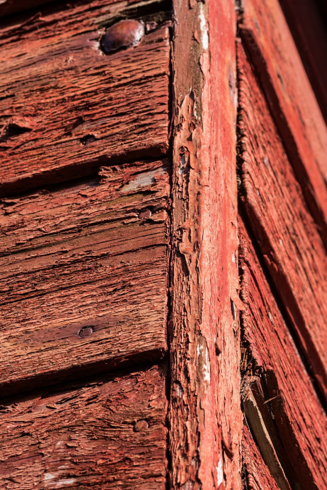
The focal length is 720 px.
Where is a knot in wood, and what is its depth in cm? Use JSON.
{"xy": [122, 35], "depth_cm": 37.2}
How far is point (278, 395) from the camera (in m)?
0.323
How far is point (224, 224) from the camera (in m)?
0.320
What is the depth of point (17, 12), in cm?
41.6
